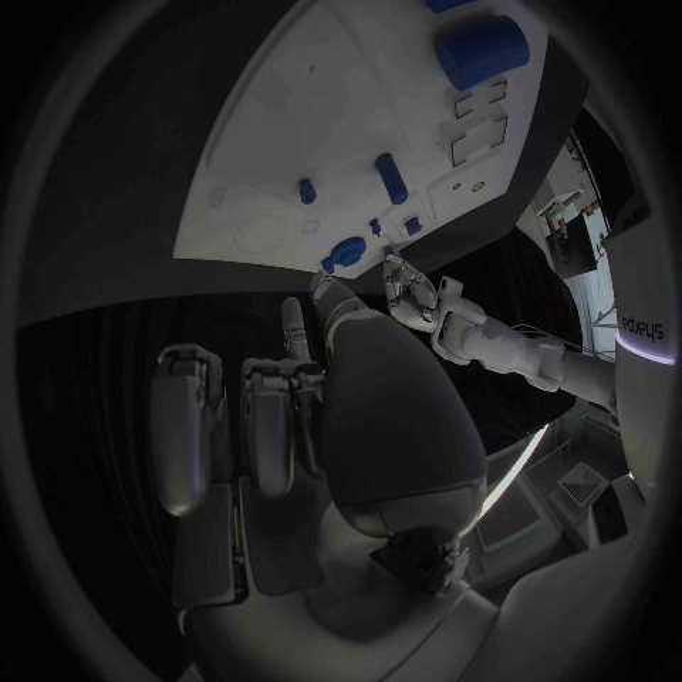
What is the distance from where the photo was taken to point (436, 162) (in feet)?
0.548

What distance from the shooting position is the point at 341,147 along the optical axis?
117 mm

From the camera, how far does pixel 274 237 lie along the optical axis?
21.3cm

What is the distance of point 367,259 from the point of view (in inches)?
15.61

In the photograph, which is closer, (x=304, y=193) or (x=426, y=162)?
(x=304, y=193)

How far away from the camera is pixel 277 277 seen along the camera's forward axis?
0.323 meters

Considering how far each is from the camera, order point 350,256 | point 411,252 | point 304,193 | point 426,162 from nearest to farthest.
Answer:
point 304,193 < point 426,162 < point 350,256 < point 411,252

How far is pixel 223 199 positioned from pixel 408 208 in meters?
0.234

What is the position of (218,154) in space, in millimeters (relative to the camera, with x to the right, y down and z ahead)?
(-75, -94, 83)

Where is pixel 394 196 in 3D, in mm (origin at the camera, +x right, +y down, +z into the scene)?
(47, -96, 137)

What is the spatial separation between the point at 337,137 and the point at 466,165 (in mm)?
188

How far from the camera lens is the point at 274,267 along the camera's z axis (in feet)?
0.939

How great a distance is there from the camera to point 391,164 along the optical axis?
0.435 ft

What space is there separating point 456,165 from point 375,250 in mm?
224

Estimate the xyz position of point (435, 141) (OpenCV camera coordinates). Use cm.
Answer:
(10.1, -16.4, 13.8)

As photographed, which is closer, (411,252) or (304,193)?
(304,193)

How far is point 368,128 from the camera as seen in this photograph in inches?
4.20

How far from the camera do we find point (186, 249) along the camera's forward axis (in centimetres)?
15.7

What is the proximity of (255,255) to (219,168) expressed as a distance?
0.139m

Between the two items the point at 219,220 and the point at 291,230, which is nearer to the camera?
the point at 219,220

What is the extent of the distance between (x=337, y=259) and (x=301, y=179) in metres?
0.174

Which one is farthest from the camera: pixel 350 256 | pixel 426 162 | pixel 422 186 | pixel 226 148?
pixel 350 256

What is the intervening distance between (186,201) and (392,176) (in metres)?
0.175
